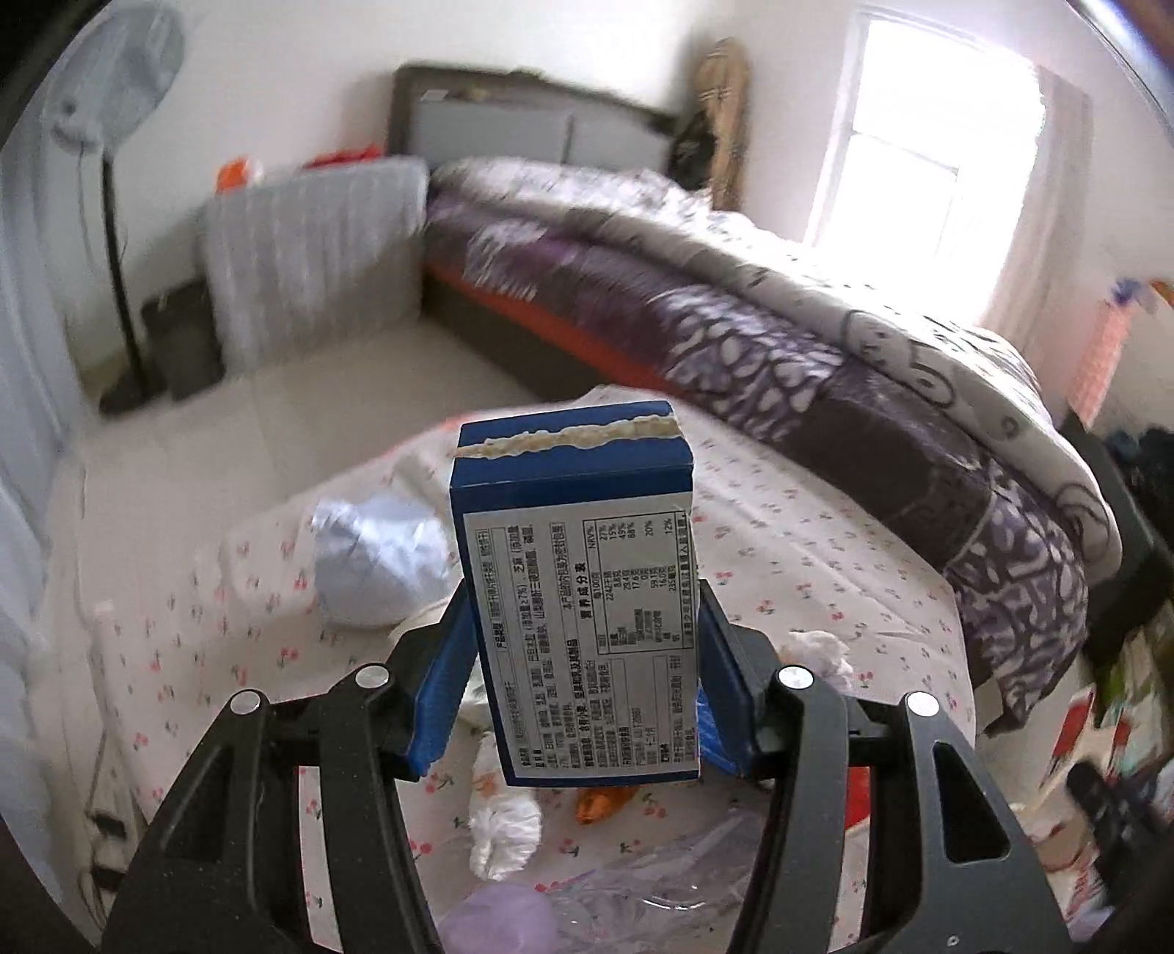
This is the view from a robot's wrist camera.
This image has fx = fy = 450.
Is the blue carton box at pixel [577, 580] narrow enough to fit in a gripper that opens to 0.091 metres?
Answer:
Yes
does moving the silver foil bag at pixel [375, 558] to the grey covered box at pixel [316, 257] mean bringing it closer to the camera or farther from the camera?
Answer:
Farther
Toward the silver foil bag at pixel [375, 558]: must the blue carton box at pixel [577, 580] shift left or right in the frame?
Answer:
Left
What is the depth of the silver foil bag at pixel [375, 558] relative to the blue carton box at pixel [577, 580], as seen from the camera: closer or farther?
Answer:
Farther
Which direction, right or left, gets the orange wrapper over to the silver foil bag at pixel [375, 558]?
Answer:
Left
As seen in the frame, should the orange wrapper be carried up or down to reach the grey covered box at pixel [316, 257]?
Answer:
Up
